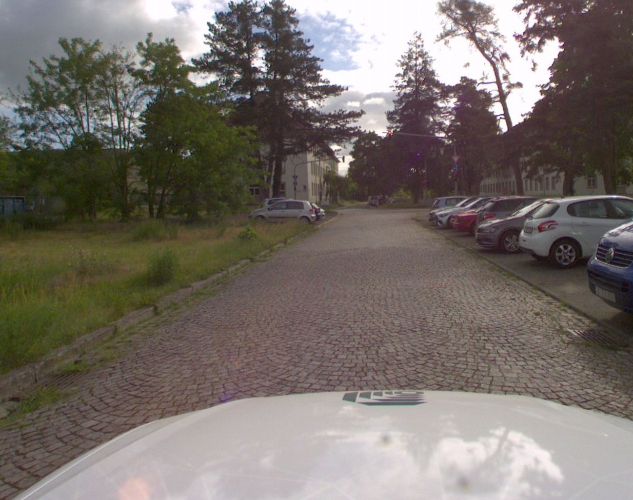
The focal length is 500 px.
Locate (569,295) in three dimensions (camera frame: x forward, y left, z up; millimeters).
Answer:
(7386, -3948, -705)

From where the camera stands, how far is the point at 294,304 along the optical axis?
740cm

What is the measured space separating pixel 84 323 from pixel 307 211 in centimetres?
2213

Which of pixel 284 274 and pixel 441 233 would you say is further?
pixel 441 233

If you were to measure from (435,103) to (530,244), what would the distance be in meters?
58.1

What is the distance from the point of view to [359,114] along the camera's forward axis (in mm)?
47075

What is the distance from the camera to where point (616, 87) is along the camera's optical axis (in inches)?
976

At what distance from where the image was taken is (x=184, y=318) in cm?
723

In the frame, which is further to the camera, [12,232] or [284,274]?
[12,232]

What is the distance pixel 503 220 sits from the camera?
1288cm

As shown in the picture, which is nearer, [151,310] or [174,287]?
[151,310]

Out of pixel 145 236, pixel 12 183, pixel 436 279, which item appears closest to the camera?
pixel 436 279

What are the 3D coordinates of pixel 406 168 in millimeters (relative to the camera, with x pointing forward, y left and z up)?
(70119, -13246, 11592)

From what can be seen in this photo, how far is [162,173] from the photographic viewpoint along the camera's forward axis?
27.5m

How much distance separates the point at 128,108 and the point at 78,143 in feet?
9.73

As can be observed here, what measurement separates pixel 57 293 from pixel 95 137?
1859cm

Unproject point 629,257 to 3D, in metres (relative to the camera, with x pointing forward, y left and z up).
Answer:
(5.17, -3.49, -0.10)

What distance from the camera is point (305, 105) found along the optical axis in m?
49.2

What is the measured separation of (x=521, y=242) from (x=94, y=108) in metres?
26.8

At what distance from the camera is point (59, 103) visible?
26.6 metres

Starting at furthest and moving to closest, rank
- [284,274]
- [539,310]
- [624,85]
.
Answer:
[624,85] > [284,274] > [539,310]

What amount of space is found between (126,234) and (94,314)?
16967 mm

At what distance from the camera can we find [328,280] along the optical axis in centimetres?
934
